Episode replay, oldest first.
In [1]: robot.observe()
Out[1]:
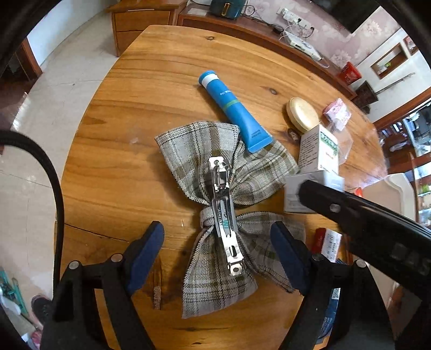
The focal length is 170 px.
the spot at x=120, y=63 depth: 5.4 inches
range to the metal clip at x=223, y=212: 4.2 inches
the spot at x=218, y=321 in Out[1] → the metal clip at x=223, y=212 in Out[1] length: 4.0 inches
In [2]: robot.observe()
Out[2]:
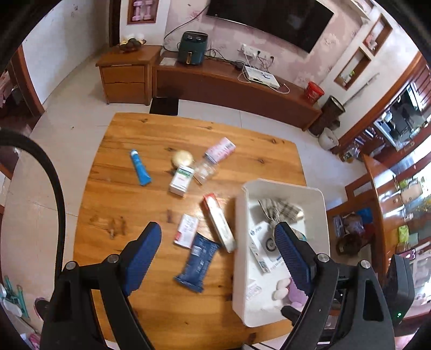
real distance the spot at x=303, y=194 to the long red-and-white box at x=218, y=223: 9.9 inches
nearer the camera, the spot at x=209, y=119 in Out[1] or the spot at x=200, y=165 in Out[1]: The spot at x=200, y=165 in Out[1]
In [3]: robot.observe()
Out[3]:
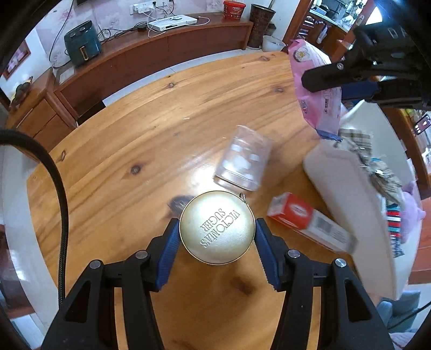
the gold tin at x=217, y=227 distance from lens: 4.2 inches
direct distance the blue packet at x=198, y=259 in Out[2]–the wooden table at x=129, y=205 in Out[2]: 7.7 inches
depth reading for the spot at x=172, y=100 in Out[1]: 5.6 inches
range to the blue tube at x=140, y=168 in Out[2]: 14.5 inches
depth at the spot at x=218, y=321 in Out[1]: 4.1 inches
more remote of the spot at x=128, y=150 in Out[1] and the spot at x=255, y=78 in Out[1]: The spot at x=255, y=78 in Out[1]
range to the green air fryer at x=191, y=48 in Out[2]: 40.3 inches
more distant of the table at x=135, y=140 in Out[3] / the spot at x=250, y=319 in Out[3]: The table at x=135, y=140 in Out[3]
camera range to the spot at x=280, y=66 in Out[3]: 13.2 inches
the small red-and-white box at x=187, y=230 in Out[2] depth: 13.4 inches
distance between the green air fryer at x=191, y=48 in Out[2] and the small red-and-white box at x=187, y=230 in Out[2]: 53.6 inches
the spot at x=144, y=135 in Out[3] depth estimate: 9.0 inches
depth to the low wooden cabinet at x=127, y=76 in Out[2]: 39.8 inches
